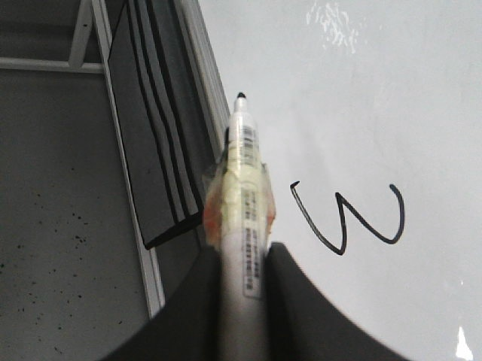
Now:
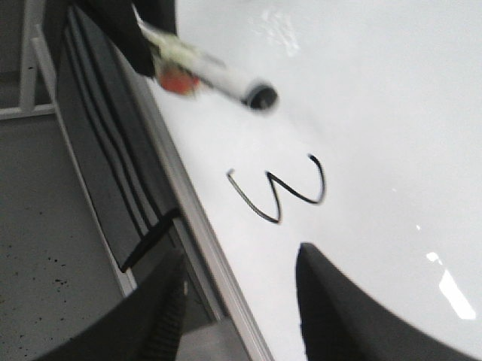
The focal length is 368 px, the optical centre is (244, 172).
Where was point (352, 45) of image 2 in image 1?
[470, 72]
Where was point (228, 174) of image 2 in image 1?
[292, 185]
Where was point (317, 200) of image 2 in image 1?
[391, 238]
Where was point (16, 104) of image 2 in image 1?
[66, 58]
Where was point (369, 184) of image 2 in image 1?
[458, 235]
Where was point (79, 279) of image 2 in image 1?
[98, 240]
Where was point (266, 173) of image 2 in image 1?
[337, 195]
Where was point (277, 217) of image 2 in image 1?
[340, 247]
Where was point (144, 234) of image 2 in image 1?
[179, 220]
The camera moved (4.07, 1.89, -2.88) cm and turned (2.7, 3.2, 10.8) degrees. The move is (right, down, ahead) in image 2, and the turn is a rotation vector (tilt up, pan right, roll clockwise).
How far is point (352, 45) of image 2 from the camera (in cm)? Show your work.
Match in image 1: (470, 72)
Lens distortion: small
Without the rotation = (470, 72) rotated by (-2.7, -3.2, -10.8) degrees = (420, 56)
Disparity in x = 420 - 352 = 68 px
Pixels from centre = 420 - 244 = 176 px
Depth = (focal length * move right - pixels from centre * move ahead) / disparity = (368 * 4.07 - 176 * (-2.88)) / 68 = (1497.76 - (-506.88)) / 68 = 2004.64 / 68 = 29.5 cm
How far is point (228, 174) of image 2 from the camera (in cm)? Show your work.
Match in image 1: (292, 185)
Lens distortion: small
Without the rotation = (292, 185) rotated by (-2.7, -3.2, -10.8) degrees = (275, 195)
Disparity in x = 275 - 228 = 47 px
Pixels from centre = 275 - 244 = 31 px
Depth = (focal length * move right - pixels from centre * move ahead) / disparity = (368 * 4.07 - 31 * (-2.88)) / 47 = (1497.76 - (-89.28)) / 47 = 1587.04 / 47 = 33.8 cm
